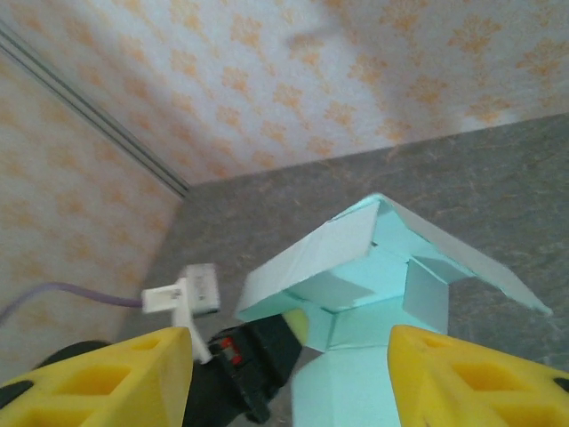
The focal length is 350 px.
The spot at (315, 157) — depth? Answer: 0.707 metres
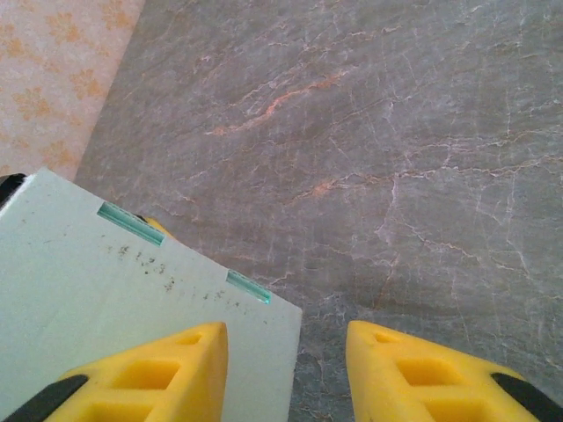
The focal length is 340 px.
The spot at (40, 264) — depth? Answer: 0.082 metres
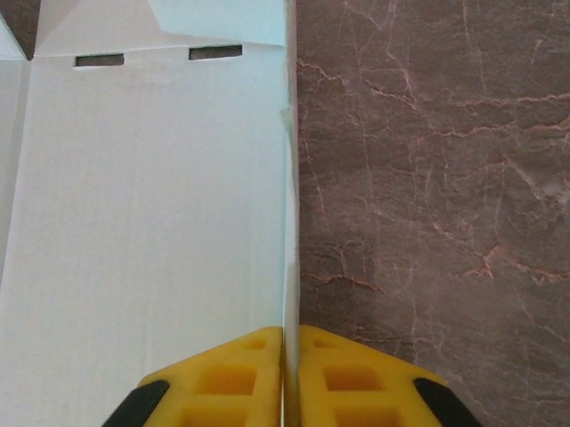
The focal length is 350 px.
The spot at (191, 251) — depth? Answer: 0.114 metres
